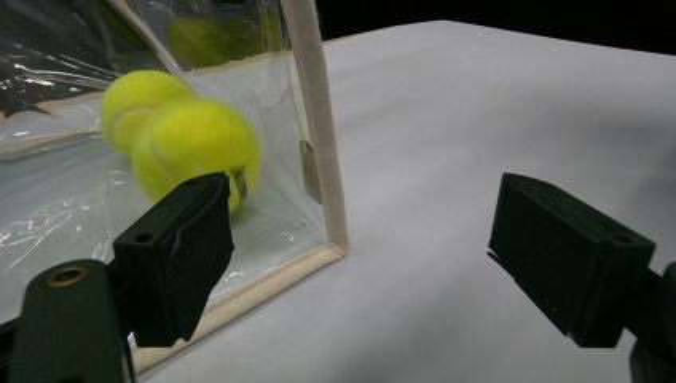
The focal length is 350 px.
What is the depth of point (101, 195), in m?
0.231
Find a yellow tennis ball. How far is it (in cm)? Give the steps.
Location: (195, 141)
Edges: (134, 143), (260, 161)
Size in pixels = √((260 − 134)² + (161 − 143)²) = 127 px
Actual size ≈ 7.1 cm
Distance = focal length × actual size / size in pixels = 350 × 7.1 / 127 = 19.6 cm
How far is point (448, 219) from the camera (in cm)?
20.5
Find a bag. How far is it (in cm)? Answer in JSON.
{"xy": [74, 198], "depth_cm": 22.9}
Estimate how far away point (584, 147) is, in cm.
27.3
